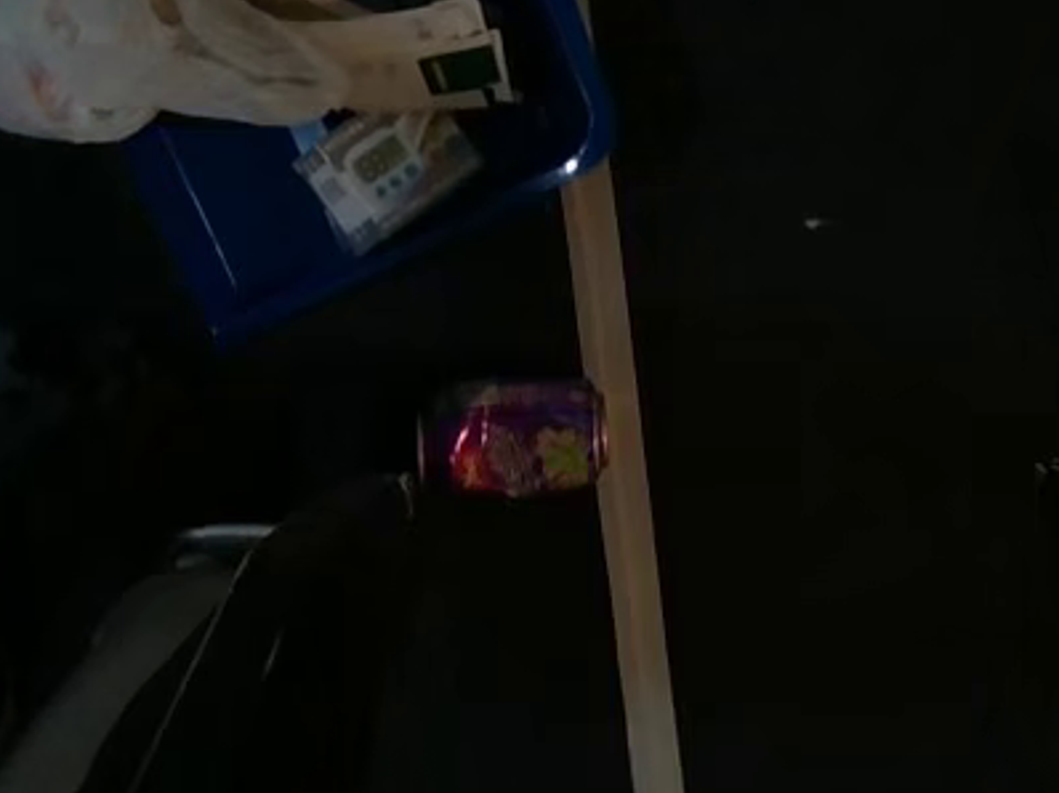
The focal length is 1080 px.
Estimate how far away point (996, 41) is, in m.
0.592
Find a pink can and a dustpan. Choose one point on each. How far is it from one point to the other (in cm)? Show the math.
Pink can: pixel (512, 437), depth ≈ 52.3 cm
Dustpan: pixel (232, 206), depth ≈ 53.2 cm
Offset in the image plane ≈ 17.9 cm
Depth offset = 53.2 - 52.3 = 0.9 cm
Total distance = sqrt(offset in the image plane^2 + depth offset^2) = sqrt(17.9^2 + 0.9^2) = 17.9 cm
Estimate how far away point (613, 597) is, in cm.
58.0
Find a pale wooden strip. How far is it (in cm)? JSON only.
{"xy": [618, 562], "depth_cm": 57.8}
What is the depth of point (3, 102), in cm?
43.9
